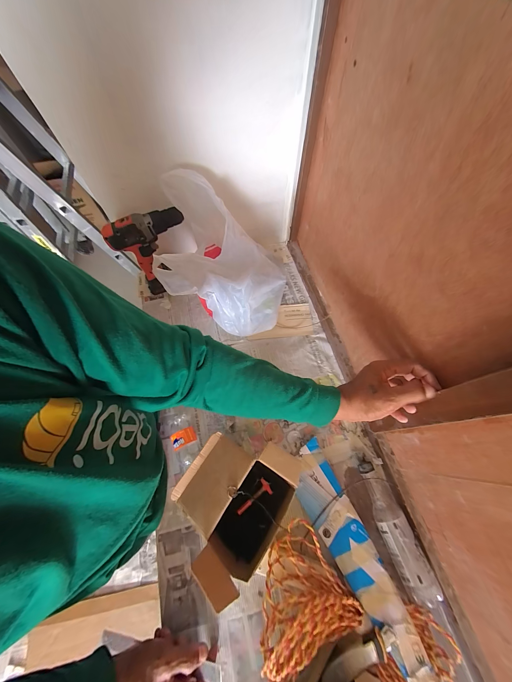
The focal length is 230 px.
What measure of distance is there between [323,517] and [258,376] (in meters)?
0.341

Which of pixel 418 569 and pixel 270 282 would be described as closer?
pixel 418 569

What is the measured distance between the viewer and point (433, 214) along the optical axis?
0.288 meters

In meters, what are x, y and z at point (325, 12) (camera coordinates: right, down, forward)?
(0.108, -0.506, 0.355)

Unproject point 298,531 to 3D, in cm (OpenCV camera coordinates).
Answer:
(8.3, 37.4, 45.2)

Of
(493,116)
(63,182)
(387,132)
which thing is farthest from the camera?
(63,182)

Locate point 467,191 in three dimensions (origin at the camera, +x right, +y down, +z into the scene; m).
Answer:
(0.224, -0.158, 0.244)

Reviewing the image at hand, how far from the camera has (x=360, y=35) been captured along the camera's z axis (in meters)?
0.320

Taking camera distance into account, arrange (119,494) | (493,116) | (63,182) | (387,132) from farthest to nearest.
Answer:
(63,182) > (387,132) > (119,494) > (493,116)

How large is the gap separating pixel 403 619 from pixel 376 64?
807mm

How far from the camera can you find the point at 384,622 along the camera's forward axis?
1.176ft

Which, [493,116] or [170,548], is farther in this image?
[170,548]

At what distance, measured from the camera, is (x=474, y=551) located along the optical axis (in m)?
0.340

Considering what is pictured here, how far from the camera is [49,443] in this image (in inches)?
7.26

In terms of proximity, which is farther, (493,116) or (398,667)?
(398,667)

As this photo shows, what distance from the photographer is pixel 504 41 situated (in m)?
0.191

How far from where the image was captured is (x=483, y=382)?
0.830 feet

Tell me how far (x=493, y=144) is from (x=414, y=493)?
533 mm

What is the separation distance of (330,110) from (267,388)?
1.718 feet

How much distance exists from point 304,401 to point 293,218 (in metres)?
0.573

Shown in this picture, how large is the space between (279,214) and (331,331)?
15.01 inches

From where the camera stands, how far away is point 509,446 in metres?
0.259

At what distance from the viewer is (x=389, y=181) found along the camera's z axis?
0.341m
